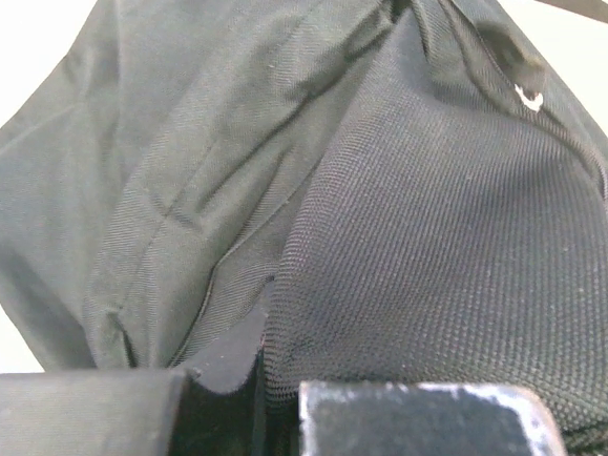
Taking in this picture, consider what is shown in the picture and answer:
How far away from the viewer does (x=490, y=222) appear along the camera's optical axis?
0.302ft

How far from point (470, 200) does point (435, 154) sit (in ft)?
0.055

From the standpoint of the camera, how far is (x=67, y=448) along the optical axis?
0.105 ft

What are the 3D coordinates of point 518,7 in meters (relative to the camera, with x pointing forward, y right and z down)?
(0.227, 0.122, -0.125)

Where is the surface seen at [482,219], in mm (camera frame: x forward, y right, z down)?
(93, 41, -2)

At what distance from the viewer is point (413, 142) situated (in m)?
0.109

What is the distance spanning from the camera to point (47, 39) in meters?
0.317

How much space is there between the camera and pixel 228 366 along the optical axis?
3.07 inches

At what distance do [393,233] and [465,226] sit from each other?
1.7cm

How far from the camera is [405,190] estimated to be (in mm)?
99

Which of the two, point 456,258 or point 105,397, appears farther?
point 456,258

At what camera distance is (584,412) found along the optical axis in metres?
0.063

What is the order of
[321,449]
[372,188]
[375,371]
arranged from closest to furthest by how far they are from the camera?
1. [321,449]
2. [375,371]
3. [372,188]

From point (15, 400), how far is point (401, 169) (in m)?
0.089

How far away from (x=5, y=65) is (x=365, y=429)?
0.406m

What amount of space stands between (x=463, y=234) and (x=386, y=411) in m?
0.065

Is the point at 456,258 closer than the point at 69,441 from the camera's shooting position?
No

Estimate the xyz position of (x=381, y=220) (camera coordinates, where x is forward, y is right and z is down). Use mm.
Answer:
(94, 18, -2)

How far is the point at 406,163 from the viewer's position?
105 millimetres

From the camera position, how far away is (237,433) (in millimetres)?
55

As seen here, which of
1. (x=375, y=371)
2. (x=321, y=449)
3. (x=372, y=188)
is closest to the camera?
(x=321, y=449)

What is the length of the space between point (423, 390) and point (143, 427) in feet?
0.077

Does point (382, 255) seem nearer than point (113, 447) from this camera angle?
No
